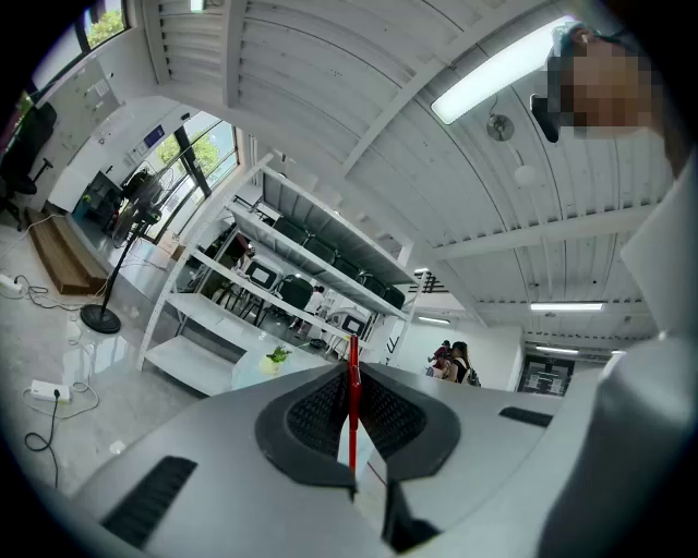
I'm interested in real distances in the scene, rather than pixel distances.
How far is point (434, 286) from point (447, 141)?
434.6cm

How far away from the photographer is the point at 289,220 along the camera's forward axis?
132.7cm

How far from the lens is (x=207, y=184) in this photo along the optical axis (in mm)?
4651

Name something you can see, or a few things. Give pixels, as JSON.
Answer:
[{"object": "thin red star stick", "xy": [352, 405]}]

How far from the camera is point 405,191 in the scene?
200.3cm

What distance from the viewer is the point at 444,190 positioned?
5.594ft

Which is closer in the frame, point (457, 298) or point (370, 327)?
point (370, 327)

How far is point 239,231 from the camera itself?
156.0 centimetres

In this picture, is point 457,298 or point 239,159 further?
point 239,159

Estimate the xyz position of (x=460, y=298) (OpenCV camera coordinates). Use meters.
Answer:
(2.419, 0.383, 3.178)

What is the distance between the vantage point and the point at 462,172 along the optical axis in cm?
138.6

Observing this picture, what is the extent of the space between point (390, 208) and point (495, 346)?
14.441 feet

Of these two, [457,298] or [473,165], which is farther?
[457,298]

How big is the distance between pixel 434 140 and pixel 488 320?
4.645 meters

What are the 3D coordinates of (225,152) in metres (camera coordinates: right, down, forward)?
(-4.596, -4.771, 4.286)

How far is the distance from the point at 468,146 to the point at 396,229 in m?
1.440

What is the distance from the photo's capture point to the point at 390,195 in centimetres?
217.0

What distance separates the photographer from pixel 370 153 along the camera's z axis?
67.35 inches
